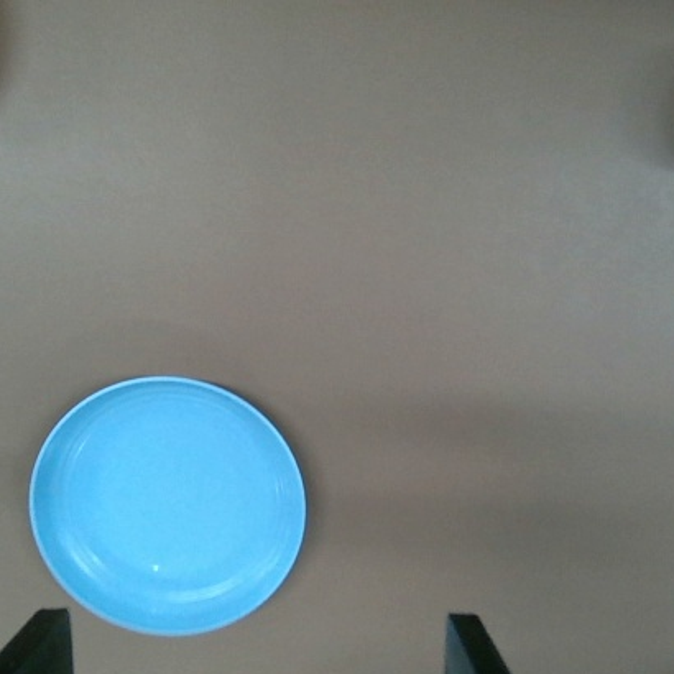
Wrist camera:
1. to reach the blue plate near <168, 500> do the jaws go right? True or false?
False
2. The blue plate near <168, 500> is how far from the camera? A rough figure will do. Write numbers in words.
Forty-eight centimetres
